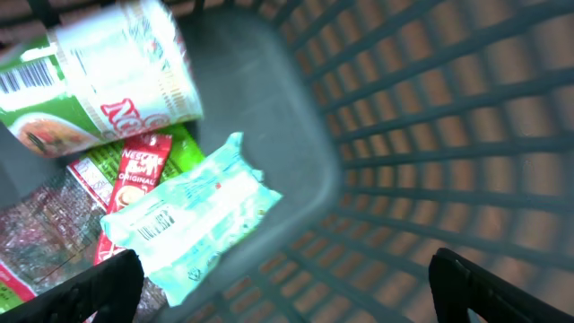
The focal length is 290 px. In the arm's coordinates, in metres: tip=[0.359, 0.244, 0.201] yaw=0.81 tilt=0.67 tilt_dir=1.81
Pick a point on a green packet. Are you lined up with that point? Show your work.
Green packet: pixel (94, 169)
Going straight down, the gripper lands at: (211, 220)
Error right in the picture ≈ -0.085 m
Error up in the picture ≈ 0.038 m
Picture right, in the arm's axes = (cos(yaw), sin(yaw)) = (cos(0.81), sin(0.81)) = (0.689, 0.724)
Picture up, in the arm's axes = (-sin(yaw), cos(yaw)) = (-0.724, 0.689)
Move = error right × picture right + error up × picture up = -0.085 × (0.689, 0.724) + 0.038 × (-0.724, 0.689) = (-0.086, -0.035) m
Target = tip + move = (0.359, 0.244) + (-0.086, -0.035) = (0.273, 0.209) m
Distance to move = √((-0.086)² + (-0.035)²) = 0.093 m
Lined up (within 0.02 m)? 0.093 ≥ 0.02, so no
